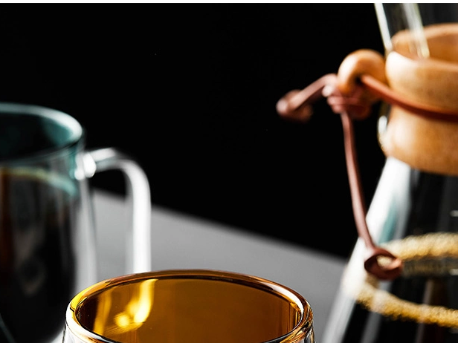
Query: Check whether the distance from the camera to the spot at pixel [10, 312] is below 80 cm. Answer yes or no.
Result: Yes
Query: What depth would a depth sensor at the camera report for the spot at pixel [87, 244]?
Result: Around 61.5 cm.
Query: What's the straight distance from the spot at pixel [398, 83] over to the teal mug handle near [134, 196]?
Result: Close to 15.6 cm.
